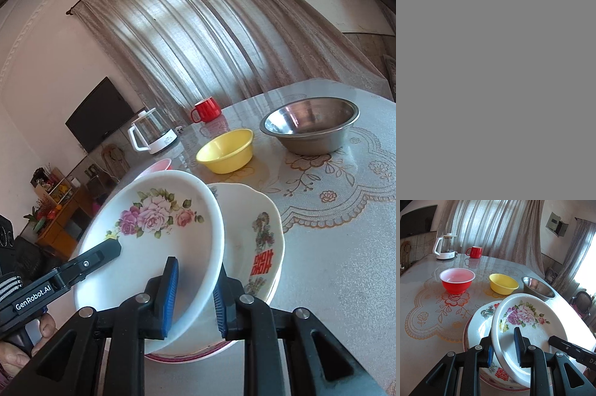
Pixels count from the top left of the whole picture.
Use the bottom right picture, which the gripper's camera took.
Question: Depth ordering question: the surface at (450, 340) in front of the red mug @ (474, 252) relative to the camera?
a. Yes
b. No
Answer: a.

Question: Camera-to-surface at (433, 292) range?
a. 6.2 in
b. 4.0 in
c. 2.5 in
d. 9.6 in
Answer: d.

Question: What's the as-the-crow-flies distance from the surface at (426, 294) to the kettle @ (445, 247)?
a. 8.4 in
b. 29.0 in
c. 15.6 in
d. 53.7 in
Answer: c.

Question: Along the viewing direction, how far away is the kettle @ (445, 247)?
a. 4.6 in
b. 17.8 in
c. 9.0 in
d. 2.3 in
Answer: b.

Question: Taking 38 in as the threshold, is the surface at (440, 242) beyond it from the camera?
a. Yes
b. No
Answer: b.

